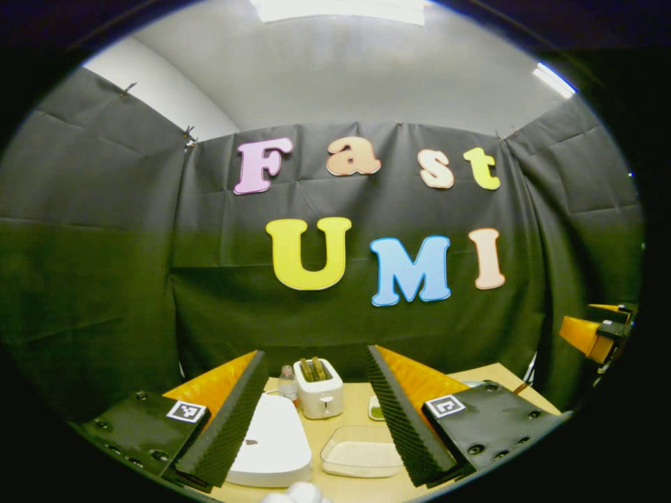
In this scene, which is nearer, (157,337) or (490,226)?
(157,337)

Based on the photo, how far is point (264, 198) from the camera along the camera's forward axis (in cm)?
97.6

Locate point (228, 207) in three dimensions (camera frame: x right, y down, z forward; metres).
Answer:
(-0.510, -0.245, 0.964)

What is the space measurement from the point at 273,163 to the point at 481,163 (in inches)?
45.01

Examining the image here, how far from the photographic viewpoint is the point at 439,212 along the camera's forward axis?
0.95 metres

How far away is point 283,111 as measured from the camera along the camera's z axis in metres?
2.11

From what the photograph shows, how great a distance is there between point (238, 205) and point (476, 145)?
55.22 inches

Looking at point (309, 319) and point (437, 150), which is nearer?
point (309, 319)

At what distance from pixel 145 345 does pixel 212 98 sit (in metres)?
2.77

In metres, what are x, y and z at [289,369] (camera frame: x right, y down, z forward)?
(-0.136, 0.427, 0.610)

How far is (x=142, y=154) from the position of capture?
68.0 centimetres

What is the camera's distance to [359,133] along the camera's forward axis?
103.2 centimetres

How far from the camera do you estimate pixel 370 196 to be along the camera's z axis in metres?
0.97

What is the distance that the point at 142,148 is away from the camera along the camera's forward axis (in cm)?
66.5

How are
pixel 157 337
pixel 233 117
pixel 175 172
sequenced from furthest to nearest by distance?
pixel 233 117, pixel 175 172, pixel 157 337

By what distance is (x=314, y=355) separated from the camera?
0.88 metres

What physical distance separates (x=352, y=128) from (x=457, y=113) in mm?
1902

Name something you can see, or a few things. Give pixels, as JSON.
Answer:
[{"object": "wooden table", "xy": [354, 489]}]
